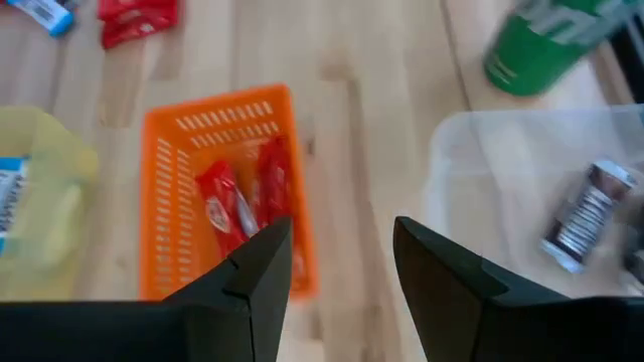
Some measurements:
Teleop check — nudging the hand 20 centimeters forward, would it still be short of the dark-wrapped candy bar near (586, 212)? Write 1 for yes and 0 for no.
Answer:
0
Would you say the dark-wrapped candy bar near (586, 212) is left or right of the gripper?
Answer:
right
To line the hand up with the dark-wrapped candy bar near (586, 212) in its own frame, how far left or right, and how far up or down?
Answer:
18.0 centimeters right, then 4.8 centimeters down
